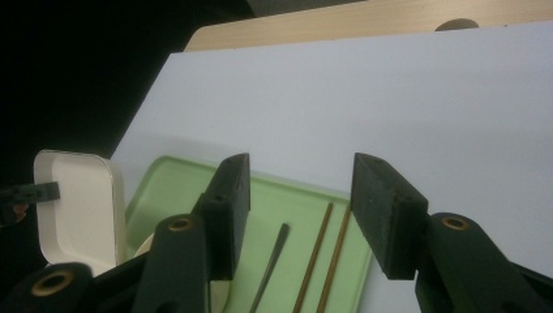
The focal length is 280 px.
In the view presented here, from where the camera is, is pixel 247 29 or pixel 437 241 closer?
pixel 437 241

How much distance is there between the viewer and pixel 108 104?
2.133 feet

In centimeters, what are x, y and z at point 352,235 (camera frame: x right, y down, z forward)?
(7.5, 7.7, 27.7)

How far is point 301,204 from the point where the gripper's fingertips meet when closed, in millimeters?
213

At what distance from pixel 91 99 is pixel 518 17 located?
736 mm

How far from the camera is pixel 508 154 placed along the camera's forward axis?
0.249 metres

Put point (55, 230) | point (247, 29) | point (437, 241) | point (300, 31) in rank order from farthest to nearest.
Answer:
1. point (247, 29)
2. point (300, 31)
3. point (55, 230)
4. point (437, 241)

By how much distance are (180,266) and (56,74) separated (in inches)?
26.86

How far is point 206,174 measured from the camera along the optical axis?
1.359 ft

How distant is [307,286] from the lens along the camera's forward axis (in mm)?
275

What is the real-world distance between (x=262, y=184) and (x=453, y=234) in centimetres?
29.8

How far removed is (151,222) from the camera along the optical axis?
1.402 feet

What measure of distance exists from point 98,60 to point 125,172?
0.288m

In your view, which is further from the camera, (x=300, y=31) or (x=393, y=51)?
(x=300, y=31)

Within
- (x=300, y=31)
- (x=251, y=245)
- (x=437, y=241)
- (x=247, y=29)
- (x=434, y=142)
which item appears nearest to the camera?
(x=437, y=241)

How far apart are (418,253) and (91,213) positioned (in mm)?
375

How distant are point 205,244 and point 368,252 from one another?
234 mm

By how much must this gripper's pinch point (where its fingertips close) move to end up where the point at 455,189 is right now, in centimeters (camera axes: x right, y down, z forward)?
(15.5, 2.4, 14.4)

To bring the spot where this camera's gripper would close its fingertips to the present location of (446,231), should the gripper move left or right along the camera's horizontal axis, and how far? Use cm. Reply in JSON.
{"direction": "right", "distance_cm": 3.1}

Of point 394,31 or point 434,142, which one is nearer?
point 434,142

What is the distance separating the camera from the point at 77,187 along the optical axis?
0.346m

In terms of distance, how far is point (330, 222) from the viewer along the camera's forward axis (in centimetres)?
29.3

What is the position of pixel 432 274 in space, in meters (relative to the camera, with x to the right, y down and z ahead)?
(0.037, 0.028, 0.066)

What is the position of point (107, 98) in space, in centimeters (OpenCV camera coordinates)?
(-38.7, -13.3, 64.7)

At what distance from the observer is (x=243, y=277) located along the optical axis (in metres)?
0.313

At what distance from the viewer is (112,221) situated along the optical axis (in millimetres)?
327

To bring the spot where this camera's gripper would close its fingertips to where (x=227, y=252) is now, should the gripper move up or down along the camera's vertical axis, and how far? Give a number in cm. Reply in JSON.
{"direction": "down", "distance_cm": 1.8}
